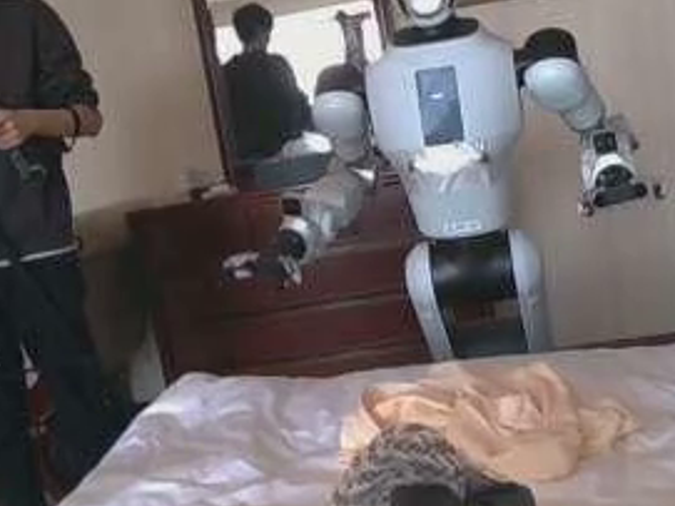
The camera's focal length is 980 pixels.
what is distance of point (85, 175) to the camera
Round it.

Approx. 3.88 metres.

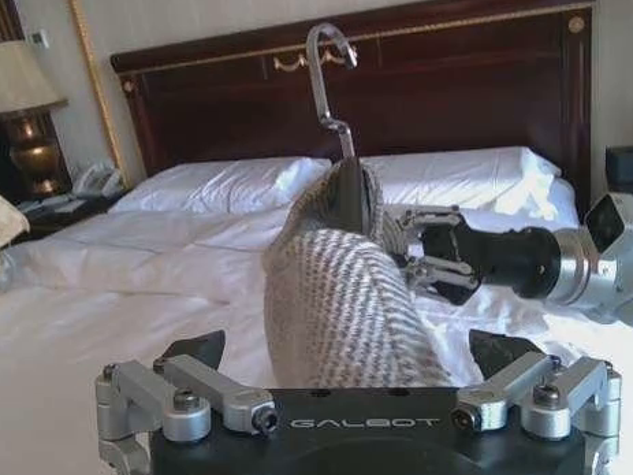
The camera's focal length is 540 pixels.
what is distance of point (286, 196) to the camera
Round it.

Approx. 1.93 metres.

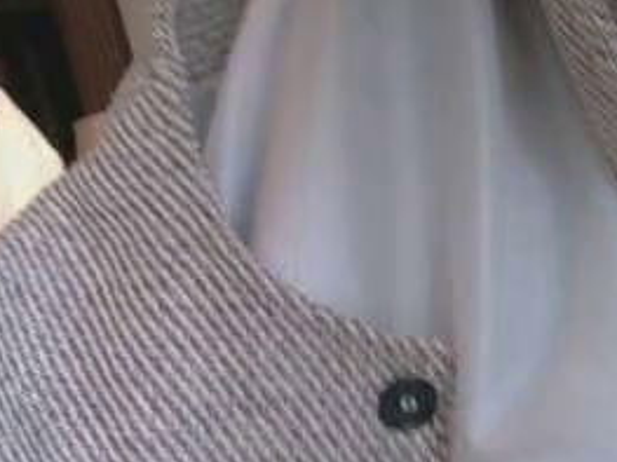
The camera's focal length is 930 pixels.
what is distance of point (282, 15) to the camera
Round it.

Approx. 0.33 metres.

